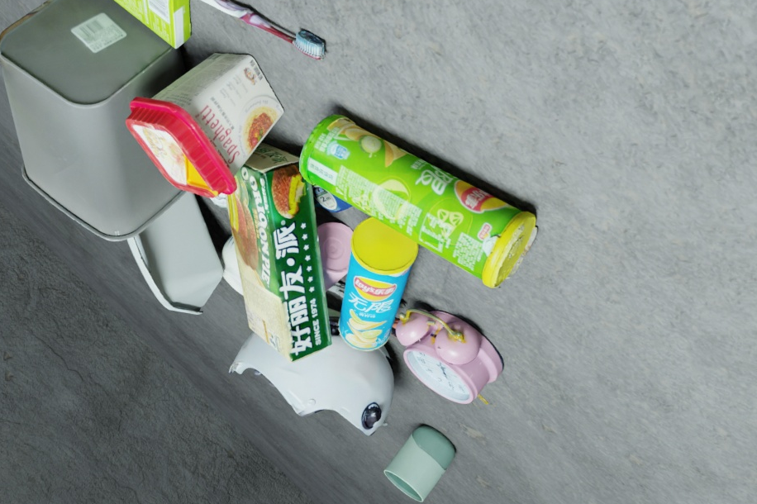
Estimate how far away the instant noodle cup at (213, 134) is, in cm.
78.3
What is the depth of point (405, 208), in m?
0.647
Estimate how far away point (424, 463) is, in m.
1.267
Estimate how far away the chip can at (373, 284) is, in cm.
88.2
